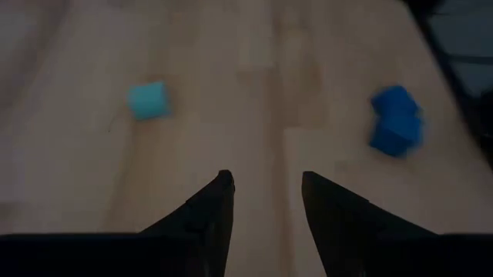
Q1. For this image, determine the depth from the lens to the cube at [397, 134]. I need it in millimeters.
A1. 206 millimeters

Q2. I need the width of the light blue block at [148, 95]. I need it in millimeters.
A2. 34 millimeters

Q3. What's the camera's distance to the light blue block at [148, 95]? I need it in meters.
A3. 0.222 meters

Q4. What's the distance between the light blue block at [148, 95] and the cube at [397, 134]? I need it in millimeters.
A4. 217 millimeters

